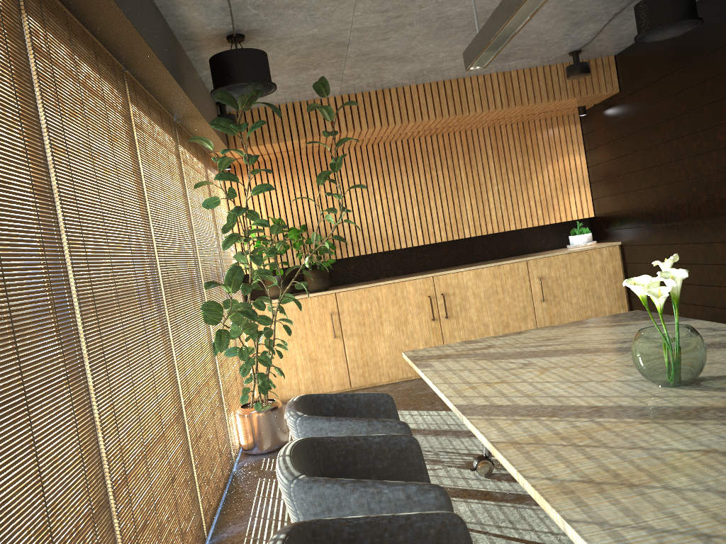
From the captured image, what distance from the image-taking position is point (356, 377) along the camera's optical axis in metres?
7.81

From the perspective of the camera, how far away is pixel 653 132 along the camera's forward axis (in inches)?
272

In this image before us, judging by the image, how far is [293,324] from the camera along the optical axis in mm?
7735

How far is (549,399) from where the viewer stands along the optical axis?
109 inches

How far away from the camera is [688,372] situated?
2568 millimetres

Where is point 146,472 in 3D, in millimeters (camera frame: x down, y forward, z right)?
(975, 3049, -1050)

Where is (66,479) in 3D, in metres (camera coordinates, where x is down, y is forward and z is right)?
(0.72, 2.17, -1.03)

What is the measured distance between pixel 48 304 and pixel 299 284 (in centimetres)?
366

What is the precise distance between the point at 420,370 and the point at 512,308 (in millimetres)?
4409

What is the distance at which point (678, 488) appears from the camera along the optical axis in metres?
1.72

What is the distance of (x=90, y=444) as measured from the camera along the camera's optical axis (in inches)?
95.6

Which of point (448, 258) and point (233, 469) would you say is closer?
point (233, 469)

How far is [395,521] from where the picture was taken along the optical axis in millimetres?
1984

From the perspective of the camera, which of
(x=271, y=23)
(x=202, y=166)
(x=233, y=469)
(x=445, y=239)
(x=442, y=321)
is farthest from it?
(x=445, y=239)

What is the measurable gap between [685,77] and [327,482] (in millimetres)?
5789

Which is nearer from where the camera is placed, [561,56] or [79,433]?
[79,433]

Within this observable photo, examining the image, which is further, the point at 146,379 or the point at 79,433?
the point at 146,379

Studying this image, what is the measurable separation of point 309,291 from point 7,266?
6.01 m

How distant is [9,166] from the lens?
2143mm

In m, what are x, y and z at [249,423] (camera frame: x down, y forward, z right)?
(1.38, 5.73, -1.04)

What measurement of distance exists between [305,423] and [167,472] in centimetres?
87

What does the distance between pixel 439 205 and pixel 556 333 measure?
14.3ft

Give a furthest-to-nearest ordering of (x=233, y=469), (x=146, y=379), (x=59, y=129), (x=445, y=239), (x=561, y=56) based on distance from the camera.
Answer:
(x=445, y=239), (x=561, y=56), (x=233, y=469), (x=146, y=379), (x=59, y=129)
